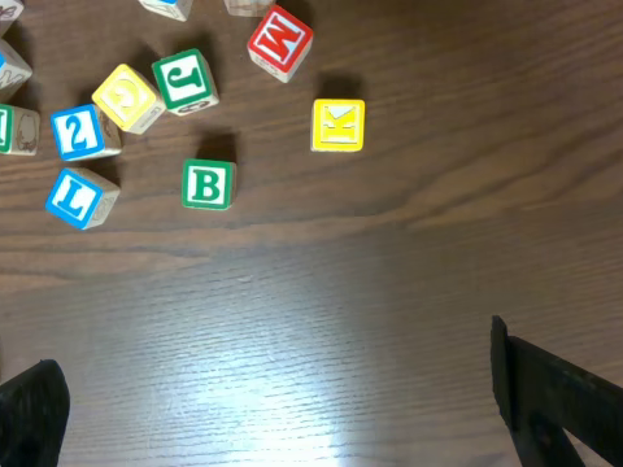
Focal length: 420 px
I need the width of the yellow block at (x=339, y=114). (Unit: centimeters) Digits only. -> 3.1
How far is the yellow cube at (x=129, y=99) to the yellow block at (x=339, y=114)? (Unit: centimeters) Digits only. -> 12.9
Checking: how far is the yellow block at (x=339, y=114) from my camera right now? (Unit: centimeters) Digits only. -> 25.4
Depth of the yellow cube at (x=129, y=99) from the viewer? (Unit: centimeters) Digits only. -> 25.9
